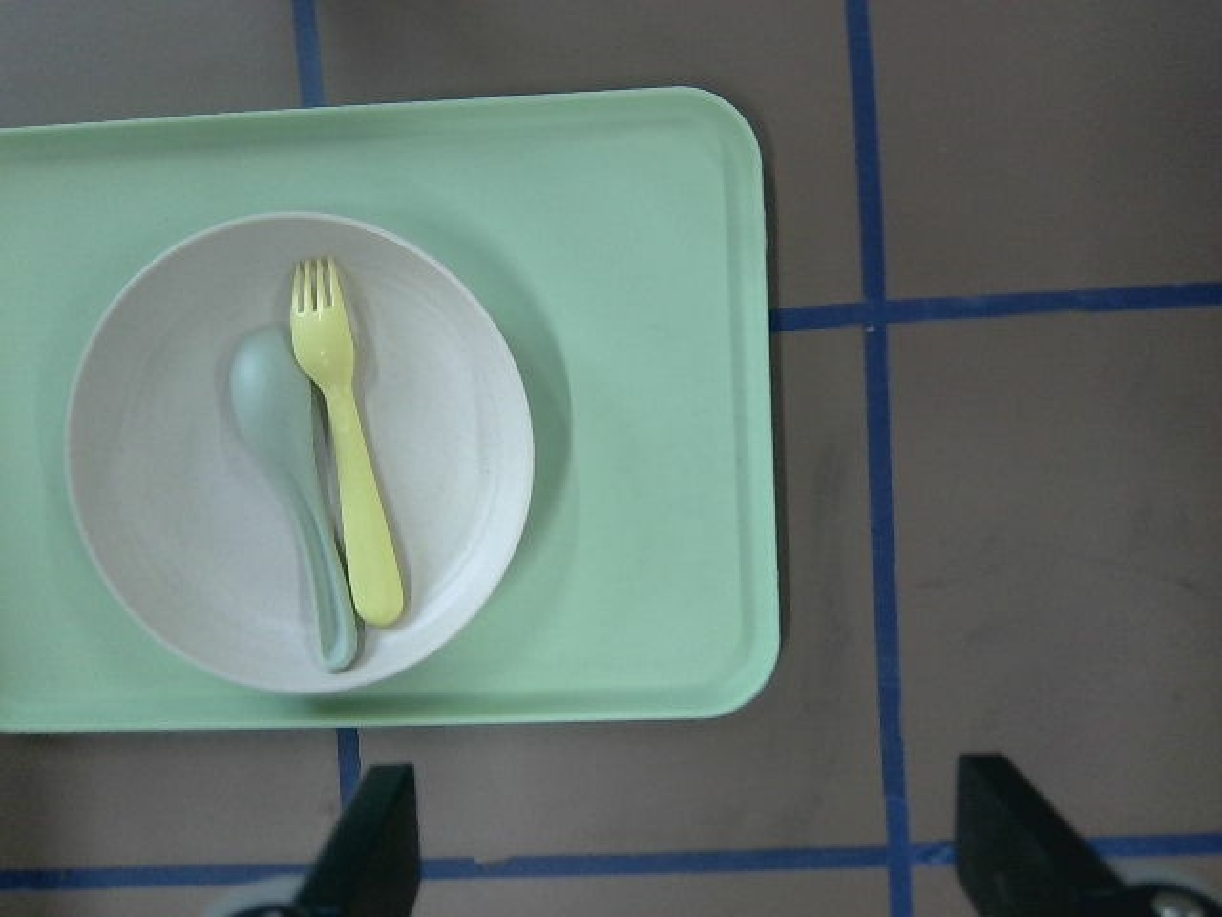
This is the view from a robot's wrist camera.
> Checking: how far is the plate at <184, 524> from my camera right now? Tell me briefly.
About 40.3 cm from the camera.
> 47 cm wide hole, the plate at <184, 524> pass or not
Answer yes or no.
yes
